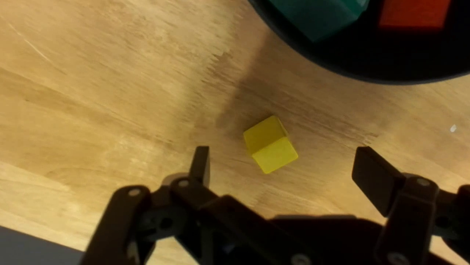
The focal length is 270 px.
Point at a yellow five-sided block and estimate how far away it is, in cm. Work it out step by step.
Pixel: (271, 150)
Endpoints: (258, 123), (280, 167)
Size in pixels = sqrt((280 - 258)**2 + (167 - 123)**2) = 49 px
True size ~ 3.5 cm
Depth = focal length * true size / size in pixels = 270 * 3.5 / 49 = 19.3 cm
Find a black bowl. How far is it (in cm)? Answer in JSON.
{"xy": [376, 56], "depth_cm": 12.8}
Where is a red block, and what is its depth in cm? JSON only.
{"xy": [408, 15], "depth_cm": 13.2}
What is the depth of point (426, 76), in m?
0.116
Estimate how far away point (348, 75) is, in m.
0.113
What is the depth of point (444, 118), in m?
0.198
